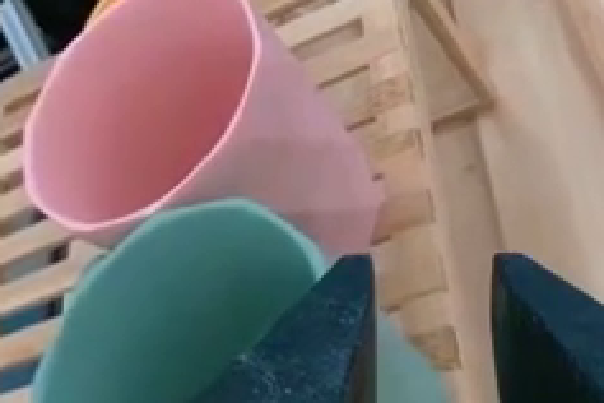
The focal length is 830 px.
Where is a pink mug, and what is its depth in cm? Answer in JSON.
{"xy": [184, 116], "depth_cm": 28.8}
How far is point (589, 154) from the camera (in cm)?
46.5
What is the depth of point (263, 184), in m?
0.23
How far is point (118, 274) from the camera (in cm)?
21.8
